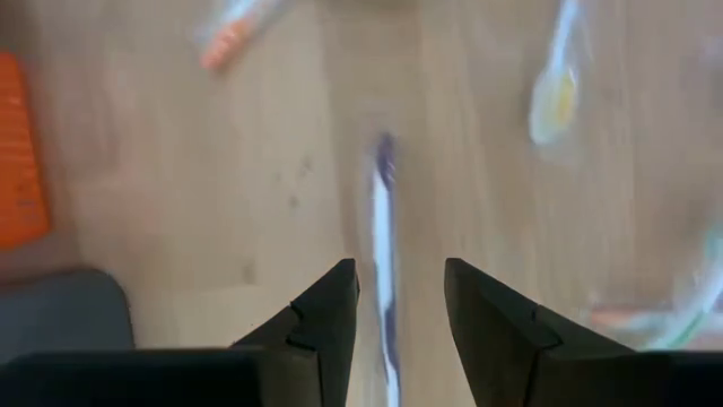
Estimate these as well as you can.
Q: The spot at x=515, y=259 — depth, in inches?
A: The camera is 6.9 in from the spot at x=515, y=259.
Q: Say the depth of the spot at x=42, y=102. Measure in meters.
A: It's roughly 0.180 m from the lens.
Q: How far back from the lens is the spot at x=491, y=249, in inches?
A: Estimated at 6.9 in.
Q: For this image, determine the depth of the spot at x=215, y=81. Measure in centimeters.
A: 17.4 cm or so.
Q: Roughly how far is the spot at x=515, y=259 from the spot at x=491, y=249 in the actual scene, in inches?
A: It comes to 0.5 in.
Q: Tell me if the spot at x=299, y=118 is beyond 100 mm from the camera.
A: yep
